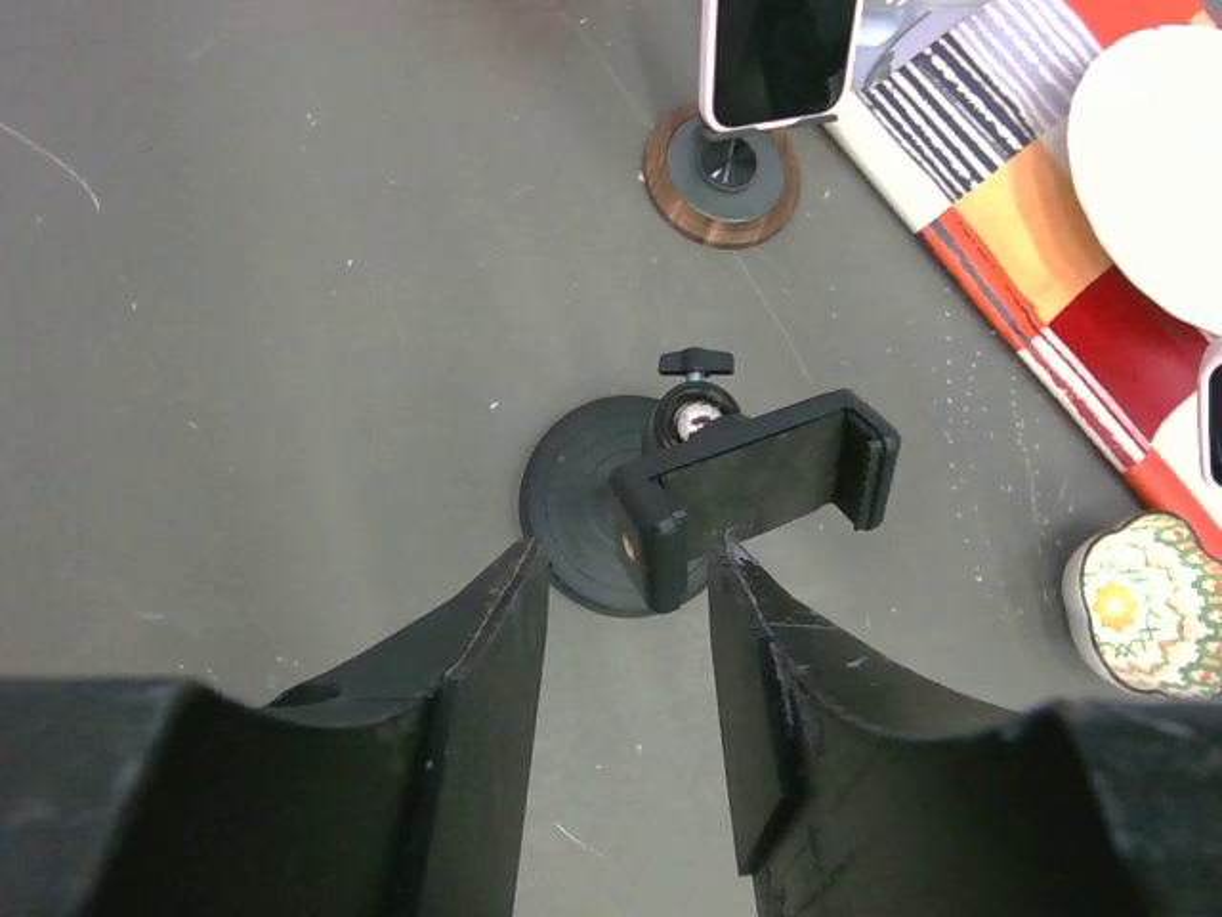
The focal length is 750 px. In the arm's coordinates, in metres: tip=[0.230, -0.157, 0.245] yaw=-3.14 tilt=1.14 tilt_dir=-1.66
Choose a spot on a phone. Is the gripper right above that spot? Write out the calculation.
Phone: at (774, 56)
Where the gripper would land: (542, 617)
Error right in the image: about 0.090 m
Error up in the image: about 0.248 m
Image right, in the arm's axes = (cos(yaw), sin(yaw)) = (cos(-3.14), sin(-3.14)) = (-1.000, -0.002)
Image up, in the arm's axes = (-sin(yaw), cos(yaw)) = (0.002, -1.000)
Move = error right * image right + error up * image up = 0.090 * (-1.000, -0.002) + 0.248 * (0.002, -1.000) = (-0.090, -0.248) m
Goal = tip + move = (0.230, -0.157) + (-0.090, -0.248) = (0.140, -0.405) m
Distance to move = sqrt((-0.090)^2 + (-0.248)^2) = 0.264 m
Lined up (within 0.02 m)? 0.264 >= 0.02, so no
